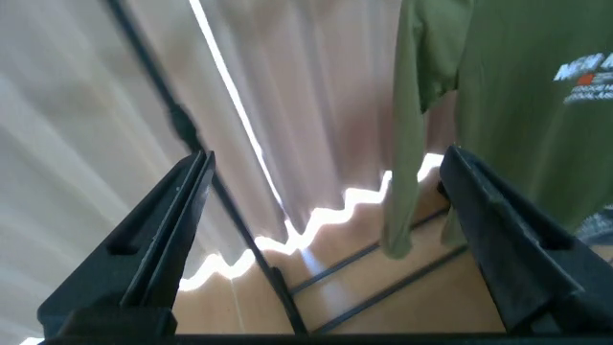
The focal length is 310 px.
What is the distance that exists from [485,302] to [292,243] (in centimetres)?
62.0

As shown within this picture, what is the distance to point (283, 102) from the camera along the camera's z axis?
2.484ft

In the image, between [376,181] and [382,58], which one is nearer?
[382,58]

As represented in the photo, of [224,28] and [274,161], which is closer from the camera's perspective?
[224,28]

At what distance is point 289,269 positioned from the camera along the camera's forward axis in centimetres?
107.1

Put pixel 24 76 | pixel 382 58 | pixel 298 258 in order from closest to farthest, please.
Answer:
pixel 24 76, pixel 382 58, pixel 298 258

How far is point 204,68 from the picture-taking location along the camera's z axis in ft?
2.075

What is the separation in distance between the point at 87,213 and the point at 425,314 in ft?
3.095

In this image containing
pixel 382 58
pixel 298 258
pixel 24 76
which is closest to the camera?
pixel 24 76

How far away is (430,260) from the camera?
100.0 cm

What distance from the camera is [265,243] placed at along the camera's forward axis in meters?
1.080

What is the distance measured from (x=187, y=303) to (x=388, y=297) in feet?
2.194

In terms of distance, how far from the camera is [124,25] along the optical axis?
0.338 metres

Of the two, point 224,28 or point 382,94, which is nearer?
point 224,28

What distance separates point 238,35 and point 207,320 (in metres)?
0.865

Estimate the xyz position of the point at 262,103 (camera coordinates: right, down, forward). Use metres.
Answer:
(-0.098, -0.160, 0.737)

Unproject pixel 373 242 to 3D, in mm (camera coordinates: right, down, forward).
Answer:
(236, 246, 1079)

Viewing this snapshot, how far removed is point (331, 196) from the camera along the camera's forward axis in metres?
1.075

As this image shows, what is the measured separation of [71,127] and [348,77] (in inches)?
24.32

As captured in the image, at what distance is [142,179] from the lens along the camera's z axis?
72.9 cm

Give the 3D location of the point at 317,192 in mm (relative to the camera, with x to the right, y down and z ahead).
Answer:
(42, 67, 1025)

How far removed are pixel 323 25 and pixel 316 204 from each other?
1.884 feet

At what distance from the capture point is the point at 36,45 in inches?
19.86
